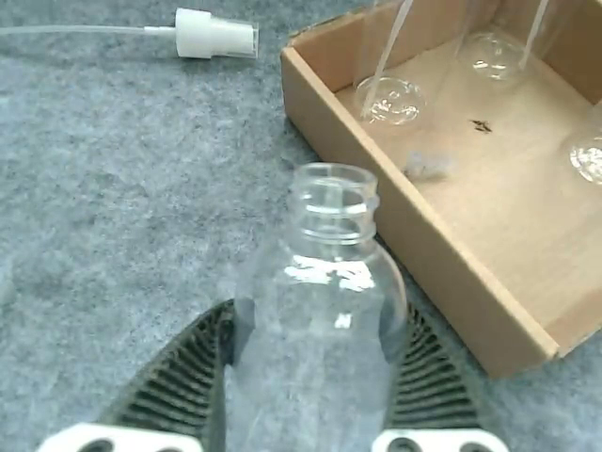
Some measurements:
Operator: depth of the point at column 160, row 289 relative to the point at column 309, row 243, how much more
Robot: That's about 3.2 inches.
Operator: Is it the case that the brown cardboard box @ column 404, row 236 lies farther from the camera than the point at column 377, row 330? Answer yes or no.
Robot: Yes.
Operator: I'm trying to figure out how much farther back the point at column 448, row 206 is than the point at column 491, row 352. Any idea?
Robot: It's 1.7 inches farther away.
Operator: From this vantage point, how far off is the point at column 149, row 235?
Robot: About 7.2 inches from the camera.
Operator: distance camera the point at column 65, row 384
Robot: It's about 6.1 inches away.
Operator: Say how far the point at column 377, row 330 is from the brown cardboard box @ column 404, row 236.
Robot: It's about 3.0 inches.
